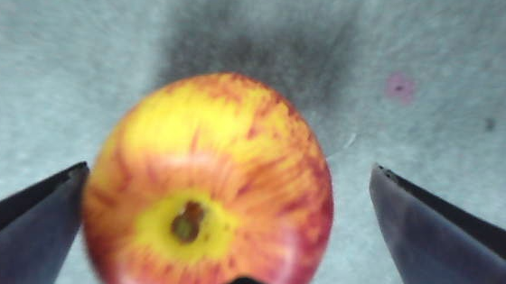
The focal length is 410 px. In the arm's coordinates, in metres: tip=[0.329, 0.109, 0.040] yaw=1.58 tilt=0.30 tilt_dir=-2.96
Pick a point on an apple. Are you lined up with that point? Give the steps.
Apple: pixel (209, 187)
Spot straight below the gripper: (239, 173)
Gap right in the image ≈ -0.006 m
Gap up in the image ≈ 0.005 m (measured in the arm's xy plane; from this camera angle, the point appears below the landing spot)
Image right, in the arm's axes = (cos(yaw), sin(yaw)) = (cos(1.58), sin(1.58)) = (-0.009, 1.000)
Image up, in the arm's axes = (-sin(yaw), cos(yaw)) = (-1.000, -0.009)
Move = gap right * image right + gap up * image up = -0.006 * (-0.009, 1.000) + 0.005 * (-1.000, -0.009) = (-0.005, -0.006) m
Target = tip + move = (0.329, 0.109) + (-0.005, -0.006) = (0.324, 0.103) m
Length of the move = sqrt((-0.005)^2 + (-0.006)^2) = 0.008 m
Lined up (within 0.02 m)? 0.008 < 0.02, so yes
